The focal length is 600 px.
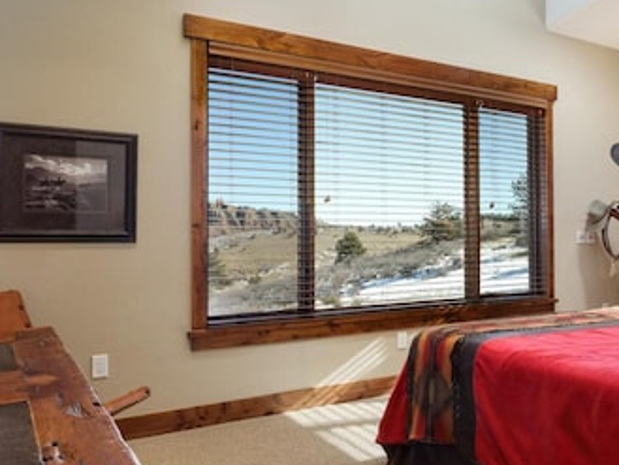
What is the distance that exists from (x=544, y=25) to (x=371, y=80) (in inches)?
74.2

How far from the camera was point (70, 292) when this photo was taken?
3.35 m

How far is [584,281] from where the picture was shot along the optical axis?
516 cm

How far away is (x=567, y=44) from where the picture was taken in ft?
16.5

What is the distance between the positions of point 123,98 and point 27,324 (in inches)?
51.2

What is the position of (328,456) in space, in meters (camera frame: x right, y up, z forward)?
(0.11, -1.13, 3.11)

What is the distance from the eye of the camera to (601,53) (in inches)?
204

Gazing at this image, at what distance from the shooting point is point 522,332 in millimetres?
2552

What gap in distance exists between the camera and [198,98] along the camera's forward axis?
3.61 m

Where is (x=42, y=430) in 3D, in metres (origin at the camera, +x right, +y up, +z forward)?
(-0.47, -0.35, 1.15)

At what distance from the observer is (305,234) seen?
157 inches

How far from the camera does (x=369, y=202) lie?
423cm

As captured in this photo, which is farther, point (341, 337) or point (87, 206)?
point (341, 337)

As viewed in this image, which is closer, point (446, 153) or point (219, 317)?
point (219, 317)

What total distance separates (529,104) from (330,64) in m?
1.89

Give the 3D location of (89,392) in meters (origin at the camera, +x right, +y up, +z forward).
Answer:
(-0.49, -0.36, 1.45)

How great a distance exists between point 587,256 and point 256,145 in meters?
3.21

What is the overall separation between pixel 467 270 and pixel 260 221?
69.5 inches

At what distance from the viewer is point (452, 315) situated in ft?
14.9

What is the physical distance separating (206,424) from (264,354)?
0.51 m
